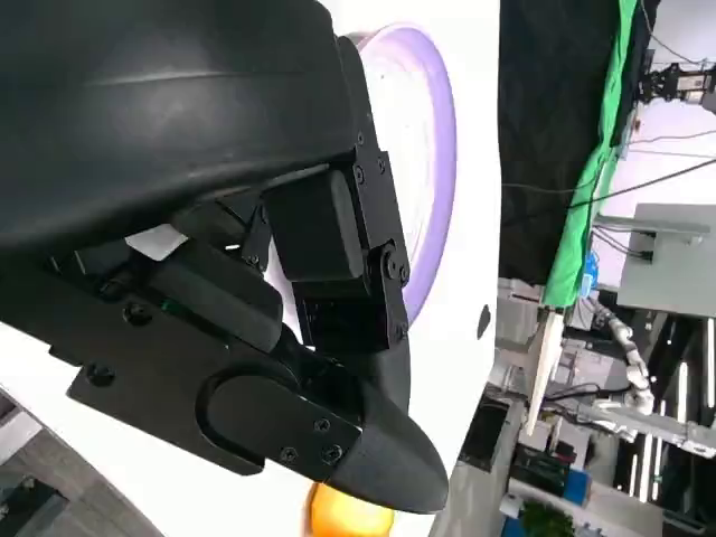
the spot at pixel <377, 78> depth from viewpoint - 24.8 cm
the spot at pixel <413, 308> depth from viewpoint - 34.4 cm
